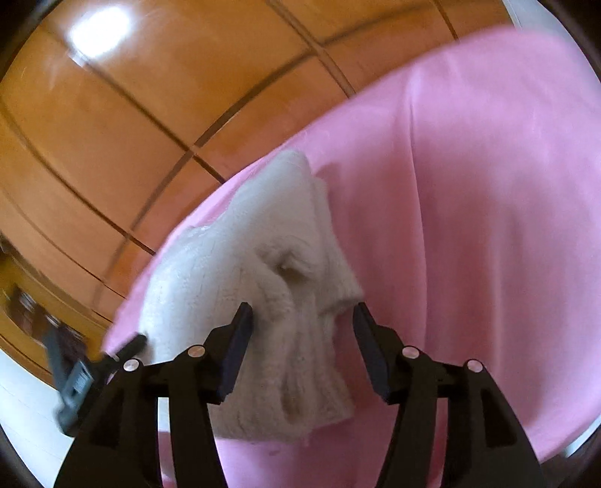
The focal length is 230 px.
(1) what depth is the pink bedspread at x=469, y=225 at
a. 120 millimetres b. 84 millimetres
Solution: a.
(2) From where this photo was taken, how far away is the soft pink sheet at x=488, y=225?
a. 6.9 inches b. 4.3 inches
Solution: b.
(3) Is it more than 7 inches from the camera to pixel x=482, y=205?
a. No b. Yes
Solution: a.
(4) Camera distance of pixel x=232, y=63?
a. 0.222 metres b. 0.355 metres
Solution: b.
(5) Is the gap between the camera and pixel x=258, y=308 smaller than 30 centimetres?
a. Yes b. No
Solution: a.
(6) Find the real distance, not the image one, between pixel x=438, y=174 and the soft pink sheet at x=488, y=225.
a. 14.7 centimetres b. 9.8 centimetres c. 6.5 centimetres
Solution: c.
